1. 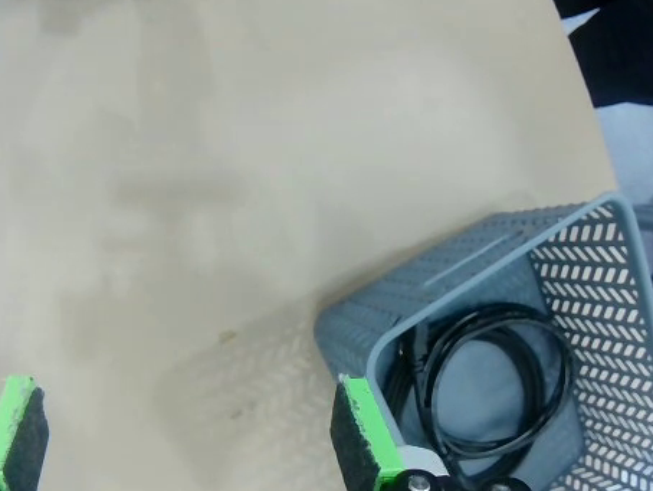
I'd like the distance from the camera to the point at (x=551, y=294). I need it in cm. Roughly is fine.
44 cm
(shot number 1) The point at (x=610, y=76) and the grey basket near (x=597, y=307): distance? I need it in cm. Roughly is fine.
50 cm
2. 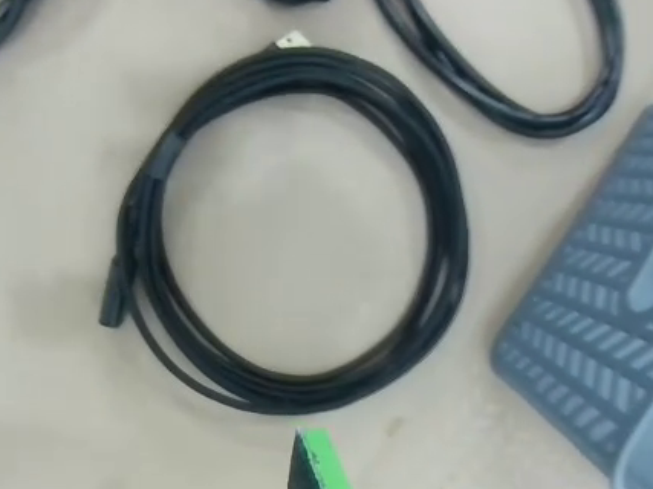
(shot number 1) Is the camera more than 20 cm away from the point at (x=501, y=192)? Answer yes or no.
yes
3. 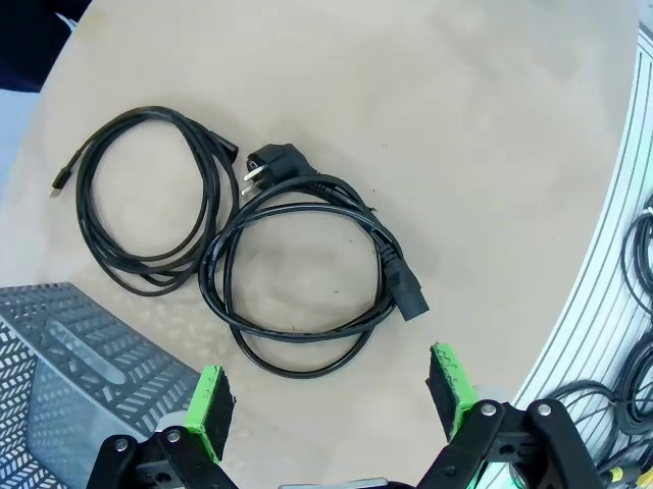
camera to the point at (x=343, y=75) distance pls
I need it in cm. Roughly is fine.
29 cm
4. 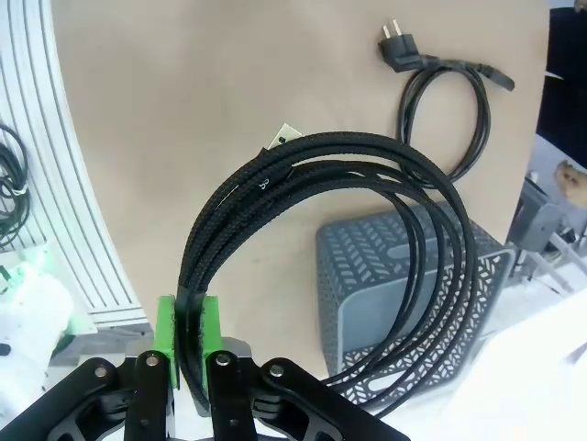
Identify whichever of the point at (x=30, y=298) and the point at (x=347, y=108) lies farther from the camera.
the point at (x=30, y=298)
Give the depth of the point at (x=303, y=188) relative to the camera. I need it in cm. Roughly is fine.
13 cm
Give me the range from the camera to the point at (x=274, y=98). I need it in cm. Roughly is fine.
30 cm
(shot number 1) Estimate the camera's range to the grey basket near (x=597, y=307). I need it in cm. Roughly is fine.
39 cm
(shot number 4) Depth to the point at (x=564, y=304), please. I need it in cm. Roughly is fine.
73 cm
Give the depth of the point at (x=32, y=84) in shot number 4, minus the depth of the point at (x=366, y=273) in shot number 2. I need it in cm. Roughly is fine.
7 cm
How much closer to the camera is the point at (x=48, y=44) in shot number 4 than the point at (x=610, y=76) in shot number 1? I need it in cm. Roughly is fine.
40 cm
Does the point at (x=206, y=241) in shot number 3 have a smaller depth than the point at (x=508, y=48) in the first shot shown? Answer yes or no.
yes
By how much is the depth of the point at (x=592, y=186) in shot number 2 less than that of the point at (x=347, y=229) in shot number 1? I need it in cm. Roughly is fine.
9 cm
